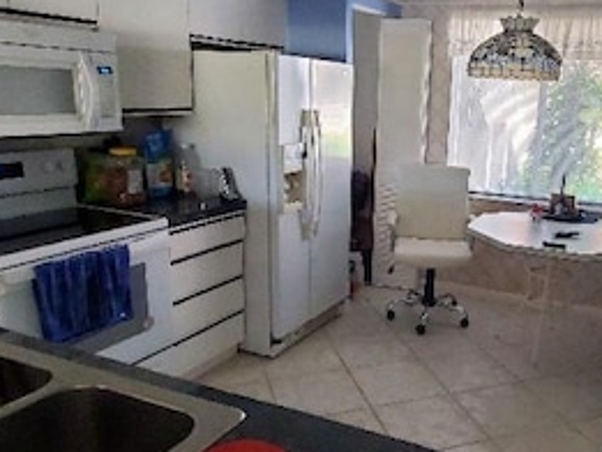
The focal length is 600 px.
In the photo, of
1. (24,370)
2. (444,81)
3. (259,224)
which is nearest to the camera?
(24,370)

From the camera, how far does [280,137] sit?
326 cm

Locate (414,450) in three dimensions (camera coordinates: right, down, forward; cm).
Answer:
(20, 39, 102)

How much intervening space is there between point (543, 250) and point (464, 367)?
2.74 feet

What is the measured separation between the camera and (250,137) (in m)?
3.32

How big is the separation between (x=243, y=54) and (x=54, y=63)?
35.5 inches

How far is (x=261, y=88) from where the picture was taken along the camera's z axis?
322 centimetres

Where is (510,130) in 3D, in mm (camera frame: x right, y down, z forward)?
(1588, -720, 4295)

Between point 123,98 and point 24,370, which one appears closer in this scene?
point 24,370

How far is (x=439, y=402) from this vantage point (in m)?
2.95

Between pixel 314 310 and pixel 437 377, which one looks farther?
pixel 314 310

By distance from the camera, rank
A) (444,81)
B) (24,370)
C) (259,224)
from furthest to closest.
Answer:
(444,81) → (259,224) → (24,370)

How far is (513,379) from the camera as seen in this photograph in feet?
10.3

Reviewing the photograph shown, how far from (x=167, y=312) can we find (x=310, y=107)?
1.34 m

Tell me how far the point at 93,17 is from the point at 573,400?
293 centimetres

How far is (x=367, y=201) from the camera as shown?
460 centimetres

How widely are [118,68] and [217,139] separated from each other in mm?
593

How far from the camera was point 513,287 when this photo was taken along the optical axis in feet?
14.3

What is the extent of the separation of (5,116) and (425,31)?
8.98 feet

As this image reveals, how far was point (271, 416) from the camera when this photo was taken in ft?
3.80

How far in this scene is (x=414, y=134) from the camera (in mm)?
4463

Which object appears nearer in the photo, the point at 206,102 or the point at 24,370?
the point at 24,370

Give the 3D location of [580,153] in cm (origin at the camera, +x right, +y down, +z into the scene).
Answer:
(203, -53, 405)
